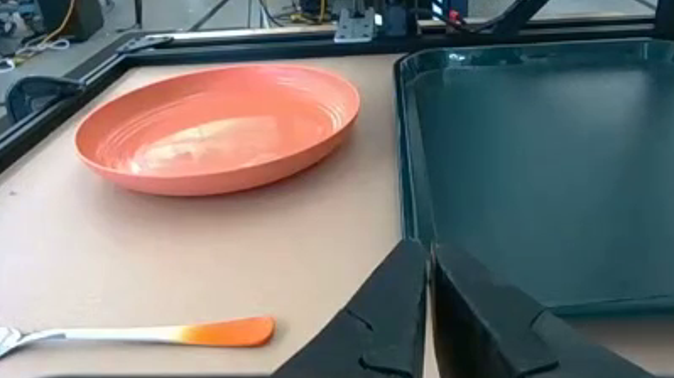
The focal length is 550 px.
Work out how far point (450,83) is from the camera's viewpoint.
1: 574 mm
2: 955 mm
1: 574 mm
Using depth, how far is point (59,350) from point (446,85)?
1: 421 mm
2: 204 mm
1: 421 mm
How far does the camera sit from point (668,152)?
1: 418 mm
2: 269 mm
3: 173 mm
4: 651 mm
1: 418 mm
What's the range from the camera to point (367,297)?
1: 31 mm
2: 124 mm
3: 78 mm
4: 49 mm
3: 78 mm
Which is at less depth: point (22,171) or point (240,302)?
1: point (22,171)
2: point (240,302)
2: point (240,302)
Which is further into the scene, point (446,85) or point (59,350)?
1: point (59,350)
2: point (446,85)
2: point (446,85)
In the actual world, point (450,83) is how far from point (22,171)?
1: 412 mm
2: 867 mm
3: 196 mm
1: 412 mm
